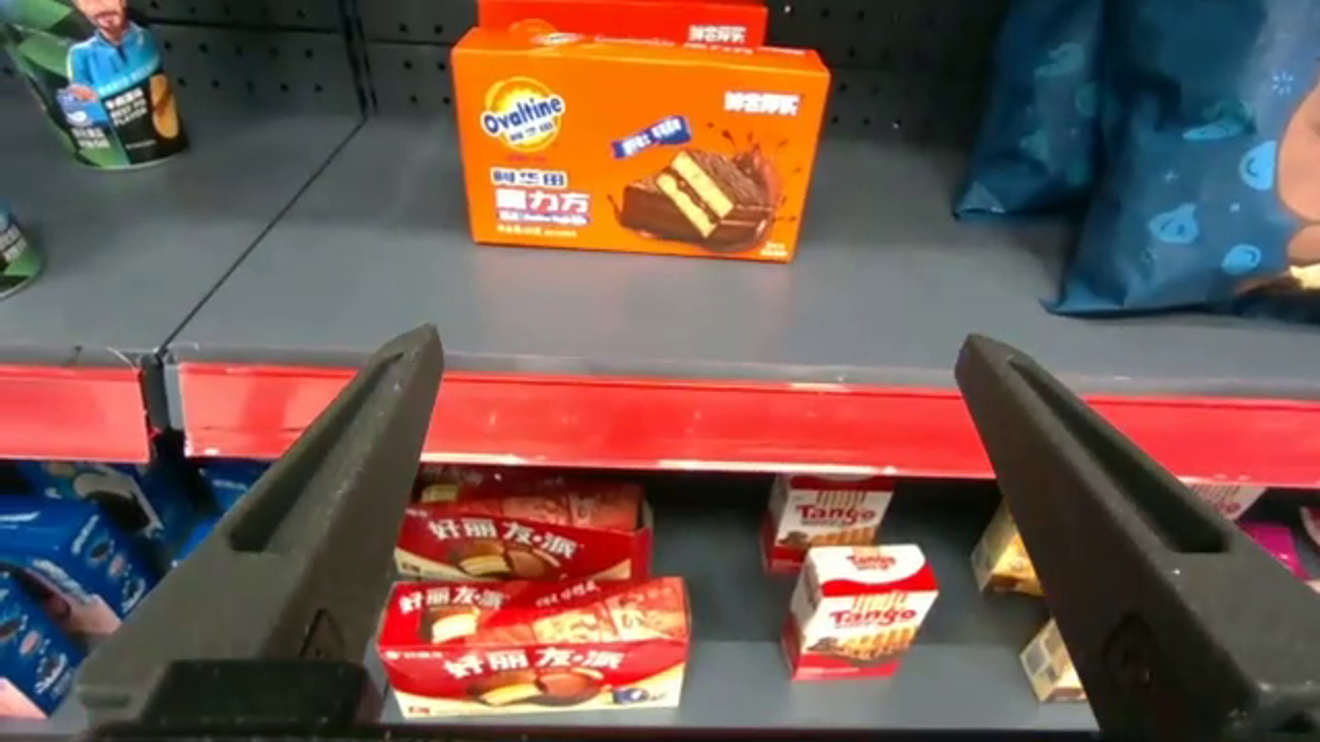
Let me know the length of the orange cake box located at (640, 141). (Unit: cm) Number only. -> 17.7
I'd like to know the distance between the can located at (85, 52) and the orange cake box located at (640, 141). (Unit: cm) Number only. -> 32.1
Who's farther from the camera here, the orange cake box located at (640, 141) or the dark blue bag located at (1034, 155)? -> dark blue bag
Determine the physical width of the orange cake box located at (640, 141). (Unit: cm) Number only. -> 10.3
